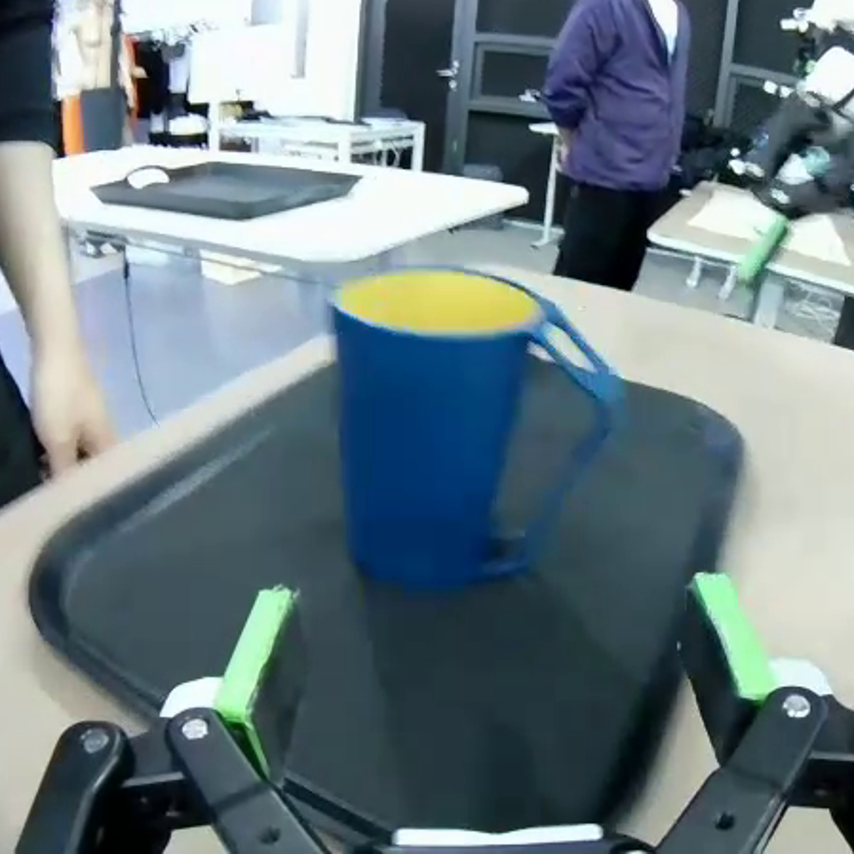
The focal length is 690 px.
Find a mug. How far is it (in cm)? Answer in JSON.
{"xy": [438, 427], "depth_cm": 23.6}
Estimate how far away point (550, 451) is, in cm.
38.7
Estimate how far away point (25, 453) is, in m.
0.386
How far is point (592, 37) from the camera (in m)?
1.625
